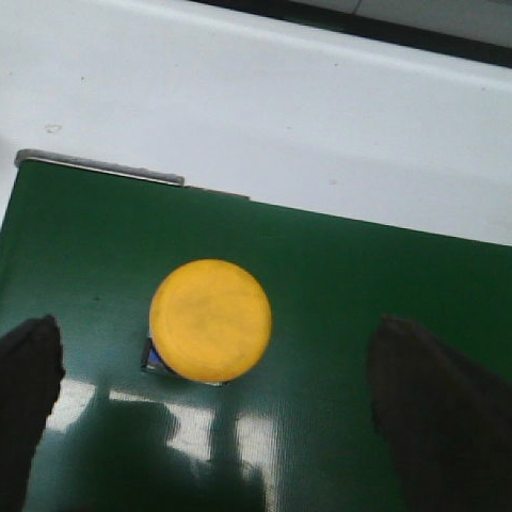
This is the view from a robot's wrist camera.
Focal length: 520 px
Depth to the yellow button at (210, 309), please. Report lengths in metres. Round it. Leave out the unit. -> 0.15
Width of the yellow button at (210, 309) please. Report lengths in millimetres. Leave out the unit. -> 37
